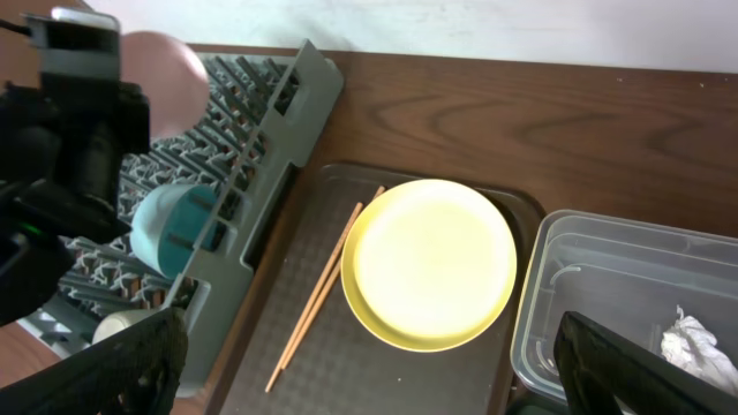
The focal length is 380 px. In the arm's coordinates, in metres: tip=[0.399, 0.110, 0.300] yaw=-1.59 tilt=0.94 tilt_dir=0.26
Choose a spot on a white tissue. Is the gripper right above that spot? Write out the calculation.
White tissue: at (690, 352)
Where the gripper would land: (481, 377)
Gap right in the picture ~ 0.163 m
Gap up in the picture ~ 0.017 m
Picture right, in the arm's axes = (cos(yaw), sin(yaw)) = (cos(-1.59), sin(-1.59)) = (-0.019, -1.000)
Picture up, in the arm's axes = (-sin(yaw), cos(yaw)) = (1.000, -0.019)
Move = gap right * picture right + gap up * picture up = 0.163 * (-0.019, -1.000) + 0.017 * (1.000, -0.019) = (0.014, -0.163) m
New position = tip + move = (0.399, 0.110) + (0.014, -0.163) = (0.413, -0.053) m
Distance to move = sqrt(0.014**2 + (-0.163)**2) = 0.164 m
Lined up (within 0.02 m)? 0.164 >= 0.02, so no
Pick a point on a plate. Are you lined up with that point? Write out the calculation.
Plate: at (429, 264)
Where the gripper would land: (481, 377)
Gap right in the picture ~ -0.040 m
Gap up in the picture ~ 0.114 m
Picture right, in the arm's axes = (cos(yaw), sin(yaw)) = (cos(-1.59), sin(-1.59)) = (-0.019, -1.000)
Picture up, in the arm's axes = (-sin(yaw), cos(yaw)) = (1.000, -0.019)
Move = gap right * picture right + gap up * picture up = -0.040 * (-0.019, -1.000) + 0.114 * (1.000, -0.019) = (0.115, 0.038) m
New position = tip + move = (0.399, 0.110) + (0.115, 0.038) = (0.514, 0.148) m
Distance to move = sqrt(0.115**2 + 0.038**2) = 0.121 m
Lined up (within 0.02 m)? 0.121 >= 0.02, so no
